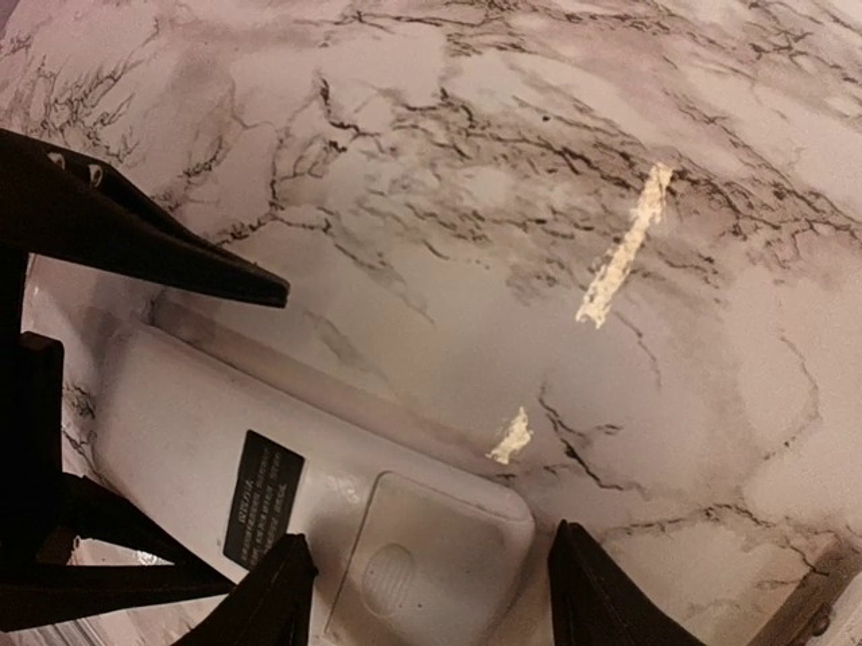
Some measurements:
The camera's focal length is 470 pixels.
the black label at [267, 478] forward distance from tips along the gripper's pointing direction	1.2 centimetres
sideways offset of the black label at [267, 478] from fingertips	3.8 centimetres to the left
